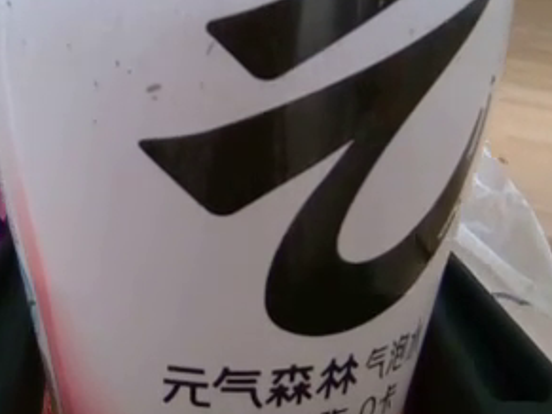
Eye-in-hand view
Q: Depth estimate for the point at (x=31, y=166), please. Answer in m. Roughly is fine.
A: Roughly 0.07 m from the viewpoint.
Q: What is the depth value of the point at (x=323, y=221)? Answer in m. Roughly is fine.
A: It's roughly 0.07 m from the lens.
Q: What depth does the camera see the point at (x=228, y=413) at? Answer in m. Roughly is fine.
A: Maybe 0.08 m.
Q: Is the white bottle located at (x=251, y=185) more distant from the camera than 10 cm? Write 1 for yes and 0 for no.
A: 0
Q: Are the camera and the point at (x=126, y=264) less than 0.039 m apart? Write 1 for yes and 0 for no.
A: 0
